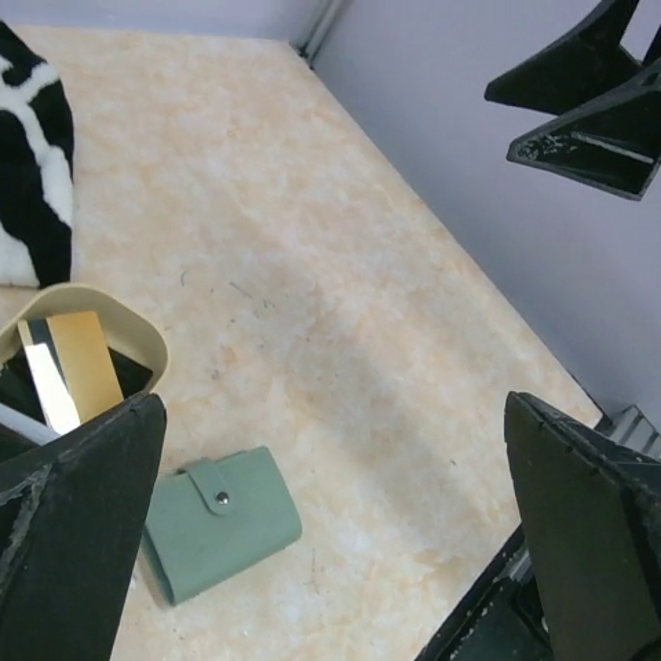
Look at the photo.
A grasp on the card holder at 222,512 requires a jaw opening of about 0.107 m.
